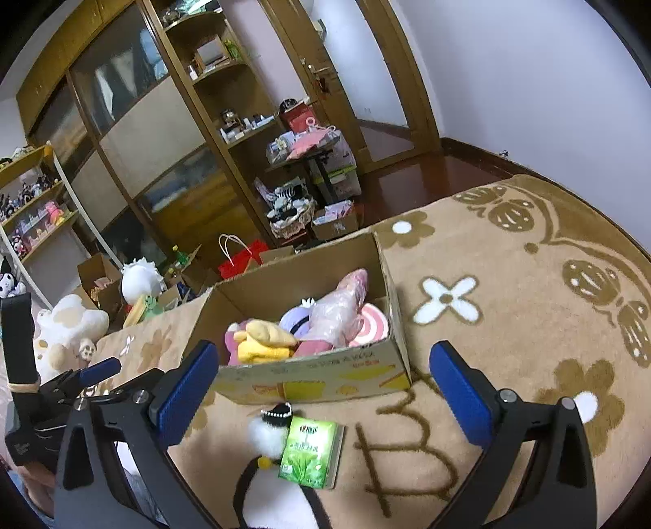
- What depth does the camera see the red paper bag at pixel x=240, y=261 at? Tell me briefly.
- About 98.6 centimeters.
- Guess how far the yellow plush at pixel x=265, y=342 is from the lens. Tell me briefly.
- Depth: 23.3 centimeters.
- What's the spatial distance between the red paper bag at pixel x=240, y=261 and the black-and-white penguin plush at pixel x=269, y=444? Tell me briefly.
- That's roughly 85.5 centimeters.
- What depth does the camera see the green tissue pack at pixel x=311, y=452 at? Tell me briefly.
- Depth: 19.7 centimeters.
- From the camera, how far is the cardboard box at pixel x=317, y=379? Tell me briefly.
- The cardboard box at pixel x=317, y=379 sits about 21.7 centimeters away.
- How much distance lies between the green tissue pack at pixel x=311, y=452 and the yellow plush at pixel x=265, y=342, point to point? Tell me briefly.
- Roughly 12.1 centimeters in a straight line.
